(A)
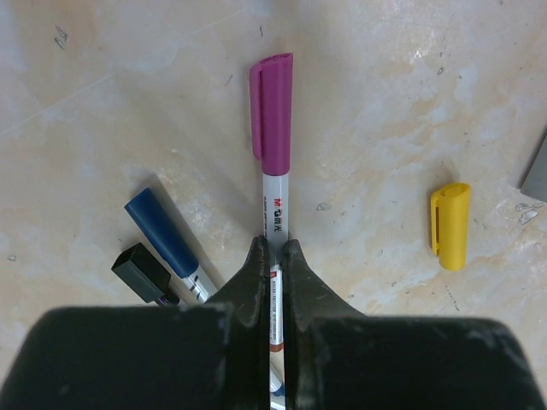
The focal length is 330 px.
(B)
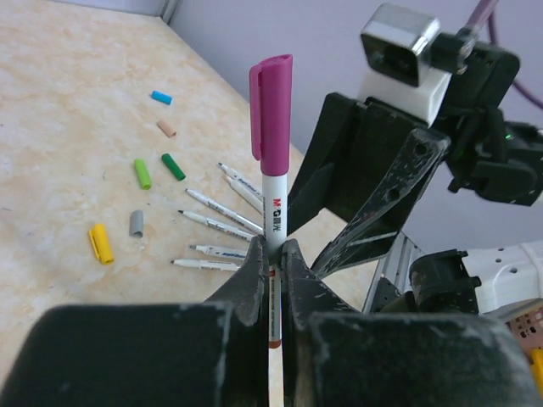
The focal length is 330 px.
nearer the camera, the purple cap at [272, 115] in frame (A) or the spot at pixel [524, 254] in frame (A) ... The purple cap at [272, 115] in frame (A)
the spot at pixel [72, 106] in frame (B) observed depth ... 16 inches
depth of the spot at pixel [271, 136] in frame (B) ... 5 inches
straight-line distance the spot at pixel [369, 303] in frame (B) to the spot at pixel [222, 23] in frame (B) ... 26 inches
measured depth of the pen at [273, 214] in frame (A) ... 5 inches
